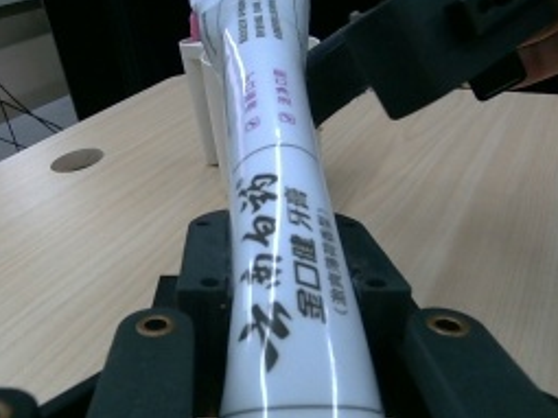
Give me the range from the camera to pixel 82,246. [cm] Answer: 30.1 cm
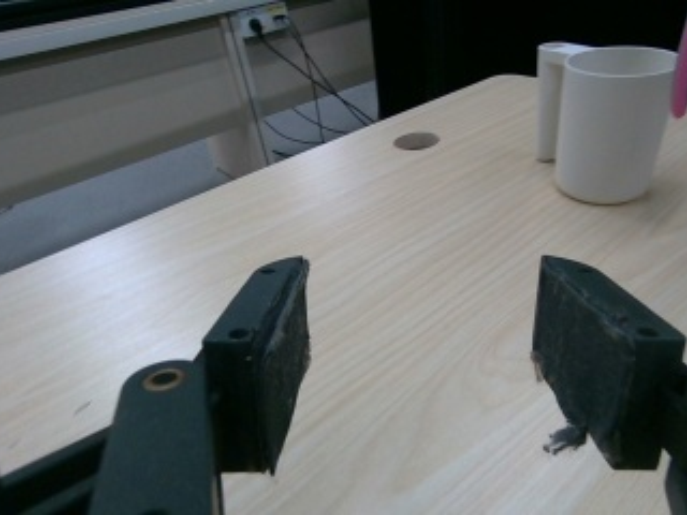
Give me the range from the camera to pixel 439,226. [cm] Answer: 34.9 cm
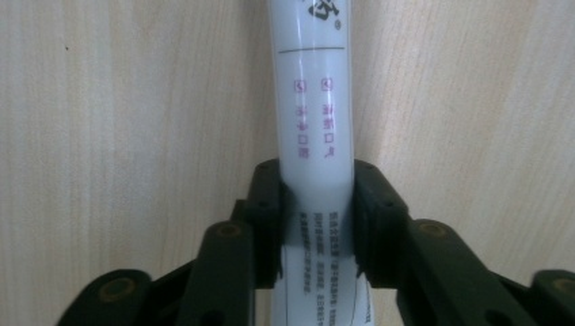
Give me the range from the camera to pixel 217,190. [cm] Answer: 12.2 cm
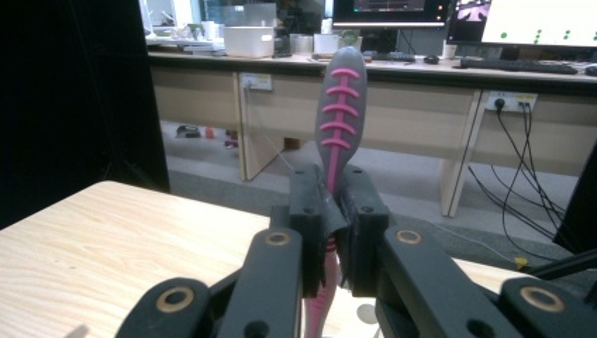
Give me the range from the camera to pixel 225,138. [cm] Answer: 256.1 cm
